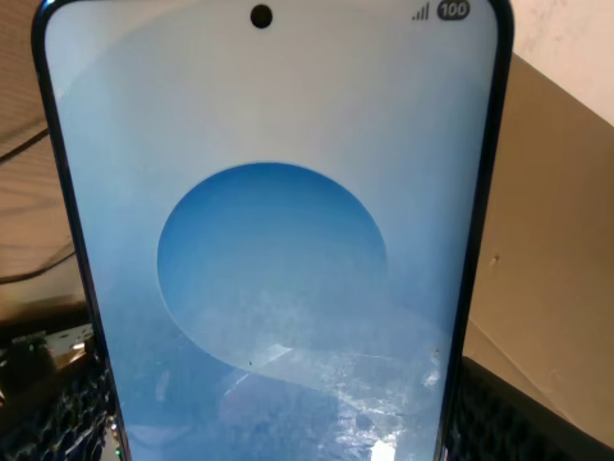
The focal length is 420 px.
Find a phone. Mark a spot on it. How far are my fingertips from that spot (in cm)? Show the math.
Where the fingertips would meet: pixel (274, 378), depth ≈ 9.5 cm
Phone: pixel (274, 126), depth ≈ 7.3 cm
Forward = object depth - fingertip depth = 7.3 - 9.5 = -2.2 cm
Right of the fingertips ≈ 0.0 cm
Down from the fingertips ≈ -5.2 cm
Total distance = √(forward² + right² + down²) = √((-2.2)² + 0.0² + (-5.2)²) = 5.6 cm
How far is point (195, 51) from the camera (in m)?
0.07
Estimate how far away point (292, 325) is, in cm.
8.6
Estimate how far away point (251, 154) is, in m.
0.07
